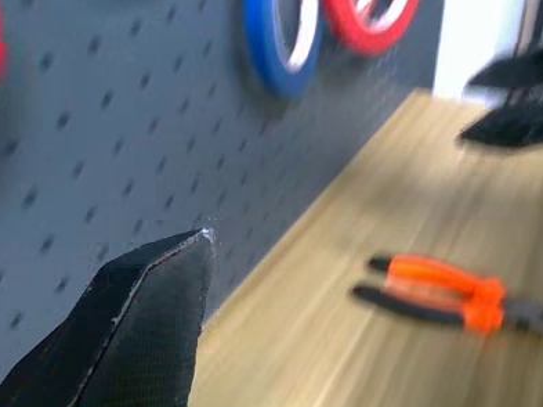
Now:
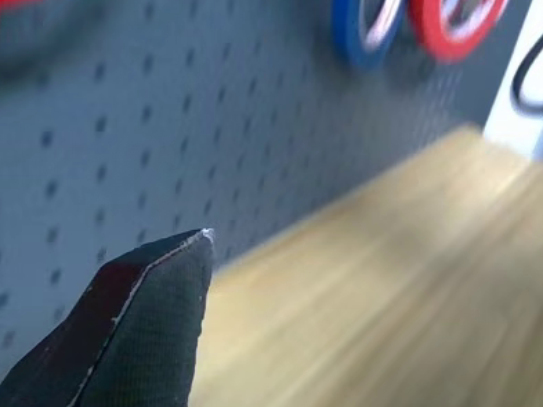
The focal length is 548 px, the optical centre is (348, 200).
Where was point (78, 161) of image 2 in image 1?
[36, 281]
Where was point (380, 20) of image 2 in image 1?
[301, 36]
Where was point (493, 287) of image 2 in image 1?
[475, 261]
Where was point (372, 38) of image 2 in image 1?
[296, 56]
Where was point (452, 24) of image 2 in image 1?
[374, 15]
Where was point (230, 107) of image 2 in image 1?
[173, 172]
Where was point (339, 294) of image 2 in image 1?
[329, 311]
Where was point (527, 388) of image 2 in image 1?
[525, 357]
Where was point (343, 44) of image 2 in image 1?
[269, 74]
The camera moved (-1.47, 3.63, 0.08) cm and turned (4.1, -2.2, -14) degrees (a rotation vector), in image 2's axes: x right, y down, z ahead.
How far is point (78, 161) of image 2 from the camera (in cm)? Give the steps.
Same point in image 1: (36, 281)
Lens distortion: small
With the camera's turn undone = (36, 281) rotated by (-4.1, 2.2, 14) degrees = (46, 244)
Disparity in y = 244 − 161 = 83 px
Pixels from centre = 244 − 200 = 44 px
Depth = (focal length × move down − pixels from centre × move ahead) ÷ disparity = (548 × 3.63 − 44 × 0.08) ÷ 83 = (1989.24 − 3.52) ÷ 83 = 1985.72 ÷ 83 = 23.9 cm
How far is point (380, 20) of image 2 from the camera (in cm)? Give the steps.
Same point in image 1: (301, 36)
Lens distortion: small
With the camera's turn undone = (301, 36) rotated by (-4.1, 2.2, 14) degrees = (358, 74)
Disparity in y = 74 − 20 = 54 px
Pixels from centre = 74 − 200 = -126 px
Depth = (focal length × move down − pixels from centre × move ahead) ÷ disparity = (548 × 3.63 − (-126) × 0.08) ÷ 54 = (1989.24 − (-10.08)) ÷ 54 = 1999.32 ÷ 54 = 37.0 cm
